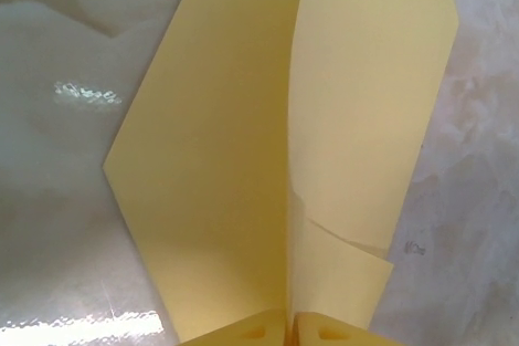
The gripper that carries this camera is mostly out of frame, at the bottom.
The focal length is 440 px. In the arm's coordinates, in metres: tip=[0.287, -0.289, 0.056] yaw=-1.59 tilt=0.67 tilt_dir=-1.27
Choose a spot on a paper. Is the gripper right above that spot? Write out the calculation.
Paper: at (200, 171)
Where the gripper would land: (214, 267)
Gap right in the picture ≈ -0.002 m
Gap up in the picture ≈ 0.027 m
Picture right, in the arm's axes = (cos(yaw), sin(yaw)) = (cos(-1.59), sin(-1.59)) = (-0.019, -1.000)
Picture up, in the arm's axes = (-sin(yaw), cos(yaw)) = (1.000, -0.019)
Move = gap right · picture right + gap up · picture up = -0.002 · (-0.019, -1.000) + 0.027 · (1.000, -0.019) = (0.027, 0.001) m
New position = tip + move = (0.287, -0.289) + (0.027, 0.001) = (0.314, -0.288) m
Length of the move = √(0.027² + 0.001²) = 0.027 m
Lined up (within 0.02 m)? 0.027 ≥ 0.02, so no
